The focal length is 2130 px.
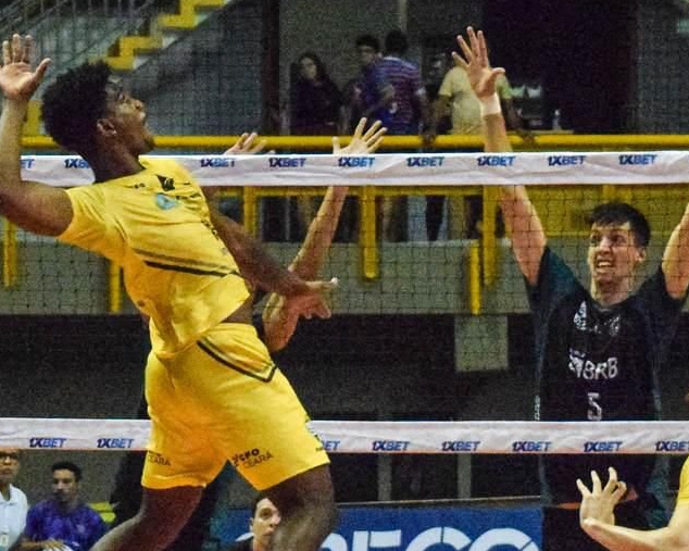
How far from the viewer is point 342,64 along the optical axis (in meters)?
24.2

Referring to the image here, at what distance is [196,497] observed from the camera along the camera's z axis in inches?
307

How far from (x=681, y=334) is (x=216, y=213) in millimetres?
11661

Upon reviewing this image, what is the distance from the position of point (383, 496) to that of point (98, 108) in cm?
1252

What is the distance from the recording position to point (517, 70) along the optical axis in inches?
939

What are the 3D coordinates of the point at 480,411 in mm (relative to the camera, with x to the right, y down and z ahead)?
(1278, 1273, 20010)

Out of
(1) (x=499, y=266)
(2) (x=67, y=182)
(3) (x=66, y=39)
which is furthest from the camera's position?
(3) (x=66, y=39)

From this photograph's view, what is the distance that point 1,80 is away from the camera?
7223 mm

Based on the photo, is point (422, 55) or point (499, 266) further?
point (422, 55)

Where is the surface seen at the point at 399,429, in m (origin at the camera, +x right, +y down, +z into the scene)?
(0.31, 0.86, 11.95)

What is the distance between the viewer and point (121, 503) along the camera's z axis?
982cm

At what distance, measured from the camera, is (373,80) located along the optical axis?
1878cm

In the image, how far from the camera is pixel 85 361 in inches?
785

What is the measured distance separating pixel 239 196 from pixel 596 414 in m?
10.1

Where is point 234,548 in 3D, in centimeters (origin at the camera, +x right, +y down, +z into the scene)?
(-56, 138, 1080)

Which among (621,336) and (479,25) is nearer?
(621,336)

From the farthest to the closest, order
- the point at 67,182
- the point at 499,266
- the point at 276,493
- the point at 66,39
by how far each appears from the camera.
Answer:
the point at 66,39, the point at 499,266, the point at 67,182, the point at 276,493

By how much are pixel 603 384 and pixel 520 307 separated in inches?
371

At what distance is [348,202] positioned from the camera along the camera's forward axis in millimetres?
18448

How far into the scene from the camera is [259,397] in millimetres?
7395

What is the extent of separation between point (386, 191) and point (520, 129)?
4.96ft

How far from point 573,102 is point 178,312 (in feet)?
54.0
